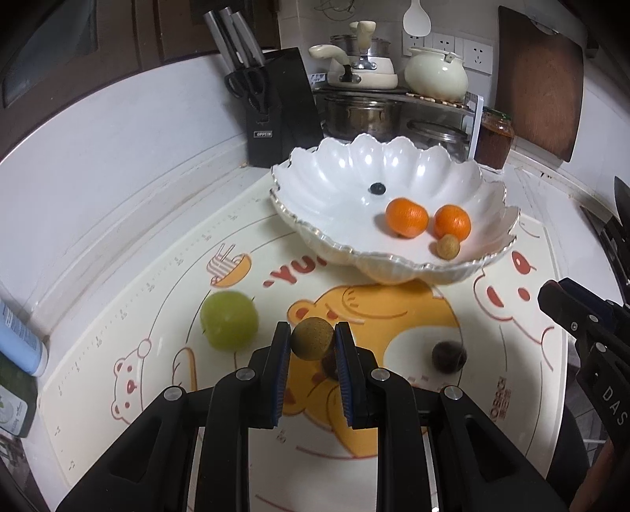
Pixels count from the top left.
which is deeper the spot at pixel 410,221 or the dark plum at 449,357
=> The spot at pixel 410,221 is the more distant one.
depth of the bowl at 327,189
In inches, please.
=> The camera is 12.6 inches from the bowl at 327,189.
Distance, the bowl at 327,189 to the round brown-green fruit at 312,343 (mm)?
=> They're about 255 millimetres apart.
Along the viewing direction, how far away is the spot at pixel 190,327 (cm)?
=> It's roughly 20.6 centimetres from the lens.
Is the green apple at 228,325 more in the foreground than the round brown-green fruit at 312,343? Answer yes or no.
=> no
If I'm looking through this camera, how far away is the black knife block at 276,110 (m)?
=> The depth is 0.351 metres.
